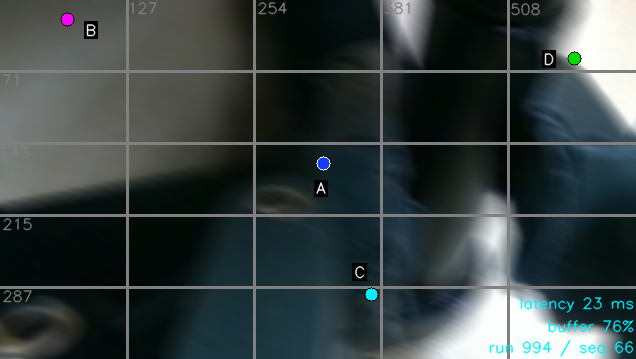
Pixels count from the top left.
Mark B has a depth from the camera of 166mm.
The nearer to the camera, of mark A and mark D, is mark A.
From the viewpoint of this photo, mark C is 88mm away.
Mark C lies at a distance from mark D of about 106mm.
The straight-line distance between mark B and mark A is 112mm.
